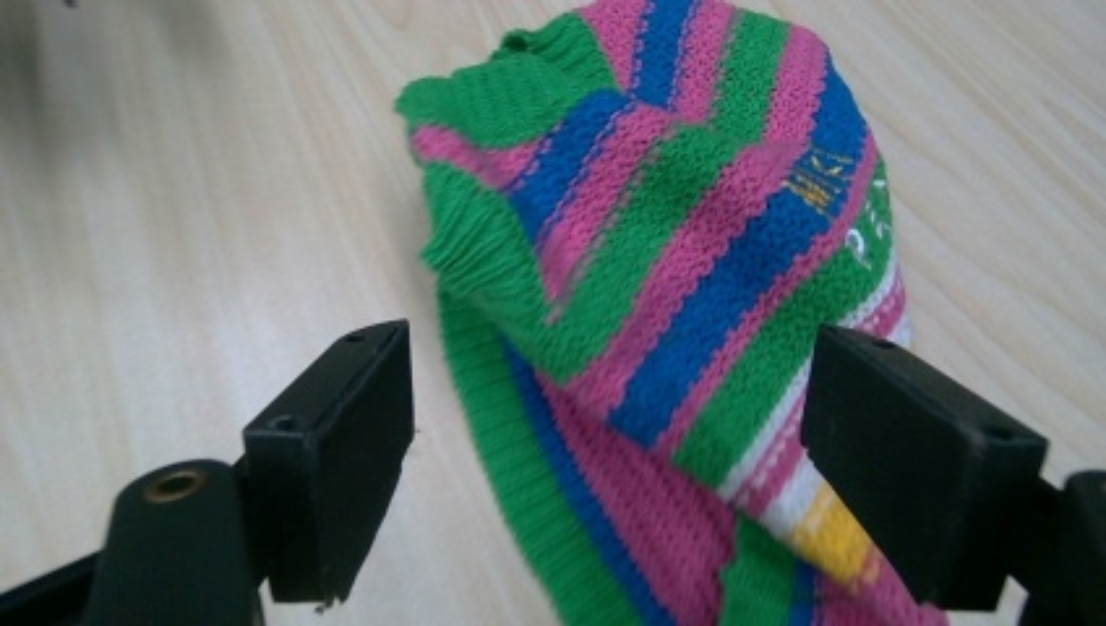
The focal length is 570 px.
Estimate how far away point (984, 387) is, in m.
0.160
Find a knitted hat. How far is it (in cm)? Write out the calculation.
Location: (648, 155)
Edges: (448, 360), (900, 292)
Size in pixels = √((900 - 448)² + (360 - 292)²) = 457 px
Physical size ≈ 13.0 cm
Distance from the camera = focal length × physical size / size in pixels = 570 × 13.0 / 457 = 16.2 cm
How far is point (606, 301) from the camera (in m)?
0.152
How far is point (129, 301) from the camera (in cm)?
18.4
